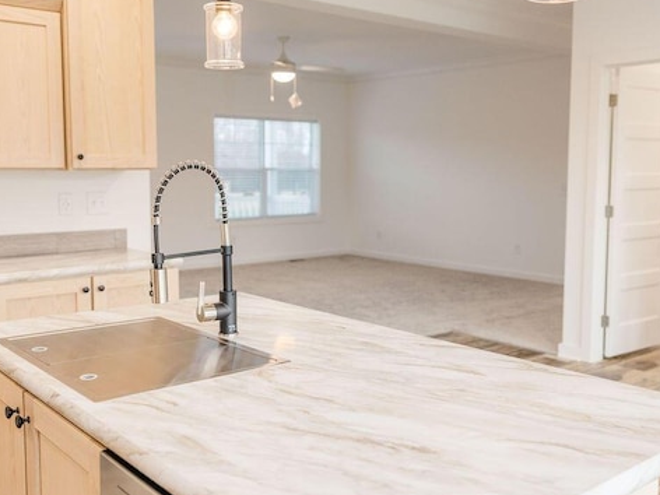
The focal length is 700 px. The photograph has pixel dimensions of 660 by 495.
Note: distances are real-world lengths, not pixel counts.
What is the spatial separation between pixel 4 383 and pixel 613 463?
141 cm

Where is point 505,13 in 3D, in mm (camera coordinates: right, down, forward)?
(1426, -1903, 5609)

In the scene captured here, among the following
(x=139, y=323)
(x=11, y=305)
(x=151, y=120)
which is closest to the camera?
(x=139, y=323)

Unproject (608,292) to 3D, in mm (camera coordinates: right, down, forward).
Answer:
(1923, 313, 4801)

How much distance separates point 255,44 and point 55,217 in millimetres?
4336

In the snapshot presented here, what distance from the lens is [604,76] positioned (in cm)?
459

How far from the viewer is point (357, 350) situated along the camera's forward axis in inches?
70.6

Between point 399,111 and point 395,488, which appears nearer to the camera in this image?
point 395,488

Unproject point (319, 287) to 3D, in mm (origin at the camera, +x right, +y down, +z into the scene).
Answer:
(-116, 440, 7706)

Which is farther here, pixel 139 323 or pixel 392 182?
pixel 392 182

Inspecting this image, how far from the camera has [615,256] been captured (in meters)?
4.78

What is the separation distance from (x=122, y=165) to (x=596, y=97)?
3.08 meters

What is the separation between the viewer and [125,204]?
384 cm

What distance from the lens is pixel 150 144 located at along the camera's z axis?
3.58m

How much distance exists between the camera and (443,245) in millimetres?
9369

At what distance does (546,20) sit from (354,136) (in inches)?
188

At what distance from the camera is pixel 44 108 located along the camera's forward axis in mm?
3299

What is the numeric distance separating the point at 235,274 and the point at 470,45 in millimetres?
3830

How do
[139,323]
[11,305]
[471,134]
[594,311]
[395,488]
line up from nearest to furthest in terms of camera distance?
[395,488]
[139,323]
[11,305]
[594,311]
[471,134]

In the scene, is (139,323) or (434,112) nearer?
(139,323)

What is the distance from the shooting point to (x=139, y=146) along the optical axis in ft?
11.6

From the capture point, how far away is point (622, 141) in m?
4.69

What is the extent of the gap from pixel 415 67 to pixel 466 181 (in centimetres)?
167
